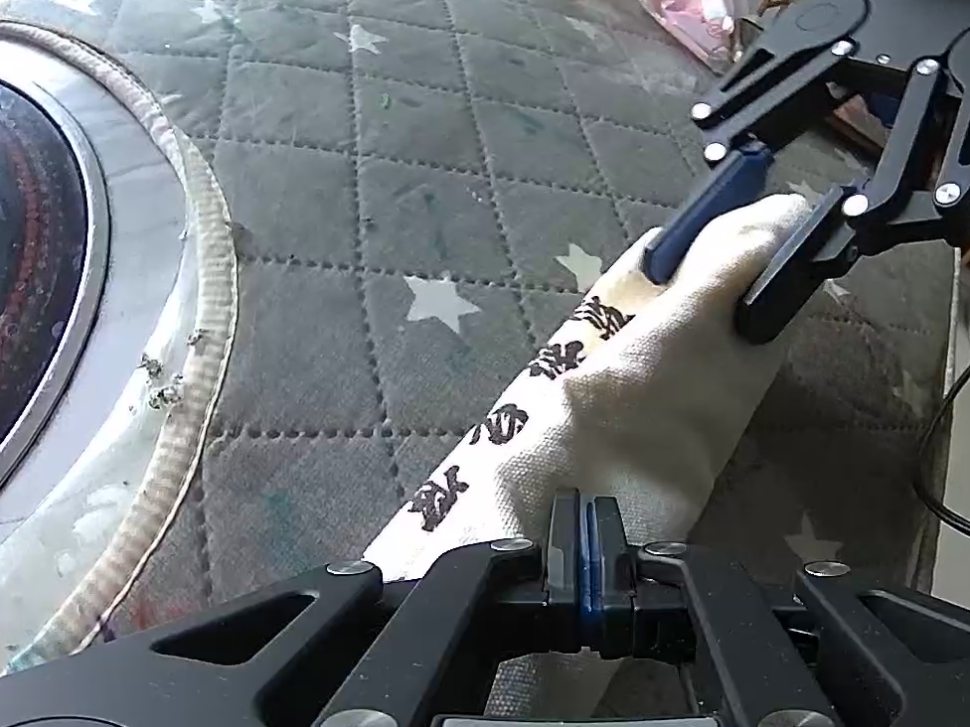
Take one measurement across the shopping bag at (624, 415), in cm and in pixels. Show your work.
Real span ≈ 6.5 cm
Endpoints: (544, 345), (711, 491)
Apparent span = √((711 − 544)² + (491 − 345)²) = 222 px
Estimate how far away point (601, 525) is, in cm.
12.6
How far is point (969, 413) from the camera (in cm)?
157.9
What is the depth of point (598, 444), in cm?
18.7
